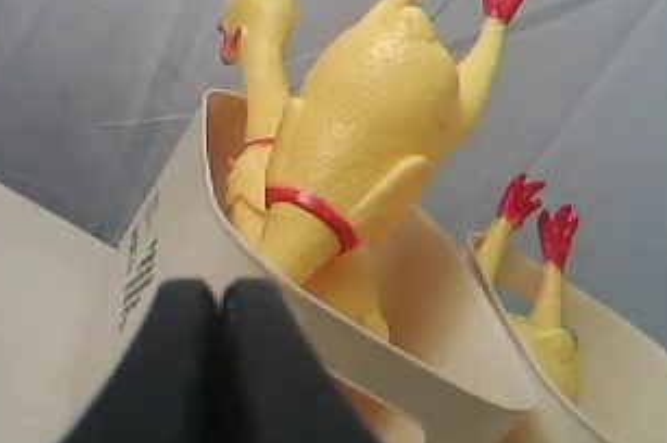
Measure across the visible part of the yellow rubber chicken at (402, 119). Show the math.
True size ≈ 8.1 cm
Edges: (322, 57), (447, 155)
Apparent size = √((447 − 322)² + (155 − 57)²) = 159 px
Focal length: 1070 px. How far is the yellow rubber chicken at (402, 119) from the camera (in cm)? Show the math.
Distance from the camera = focal length × true size ÷ apparent size = 1070 × 8.1 ÷ 159 = 54.5 cm
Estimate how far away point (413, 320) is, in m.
0.618
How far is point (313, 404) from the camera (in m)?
0.088
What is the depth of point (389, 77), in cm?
53.1
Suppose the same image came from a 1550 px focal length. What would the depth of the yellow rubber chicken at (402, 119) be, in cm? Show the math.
Distance from the camera = focal length × true size ÷ apparent size = 1550 × 8.1 ÷ 159 = 79.0 cm
